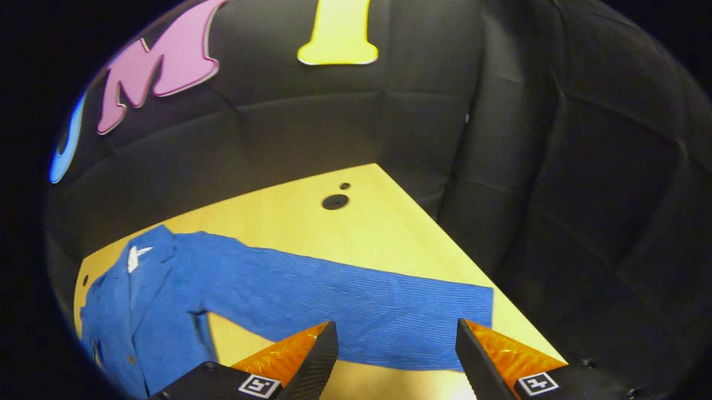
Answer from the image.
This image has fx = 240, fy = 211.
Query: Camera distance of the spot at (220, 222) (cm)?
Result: 45 centimetres.
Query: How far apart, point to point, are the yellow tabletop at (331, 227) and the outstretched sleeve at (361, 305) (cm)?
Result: 17 centimetres.
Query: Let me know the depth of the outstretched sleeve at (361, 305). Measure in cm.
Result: 25 centimetres.
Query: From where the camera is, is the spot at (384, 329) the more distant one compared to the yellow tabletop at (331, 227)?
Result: No.
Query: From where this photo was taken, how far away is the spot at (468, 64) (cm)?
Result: 51 centimetres.
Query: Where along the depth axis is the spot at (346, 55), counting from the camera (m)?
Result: 0.42 metres.
